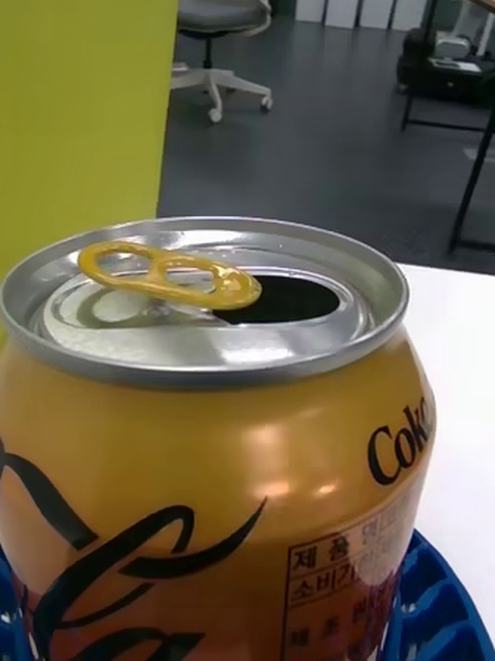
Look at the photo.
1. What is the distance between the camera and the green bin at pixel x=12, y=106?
166 millimeters
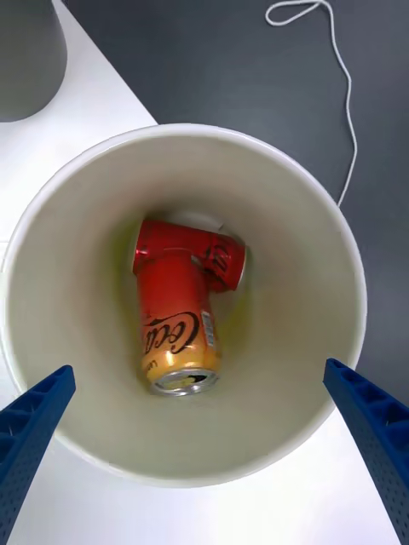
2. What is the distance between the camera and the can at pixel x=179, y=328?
294 millimeters
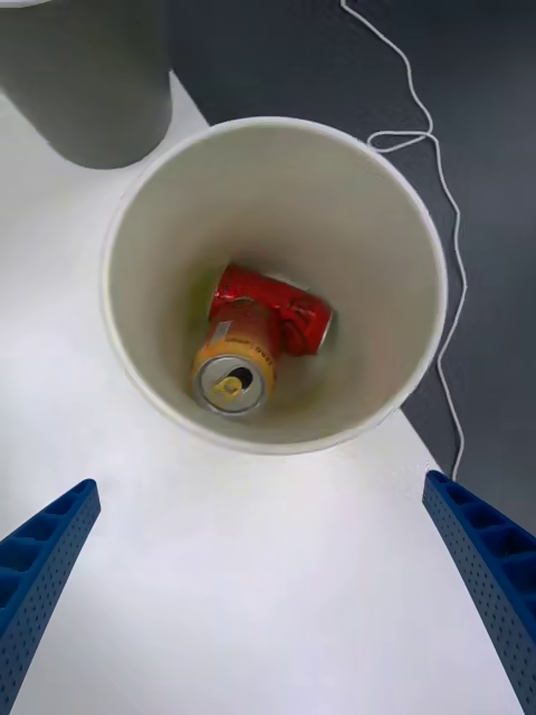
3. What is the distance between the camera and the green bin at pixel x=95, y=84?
355 millimeters
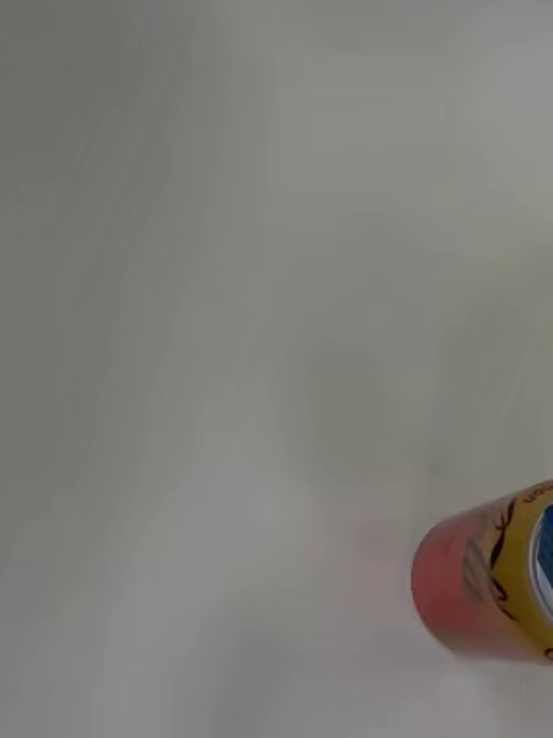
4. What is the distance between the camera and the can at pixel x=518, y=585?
258 millimeters
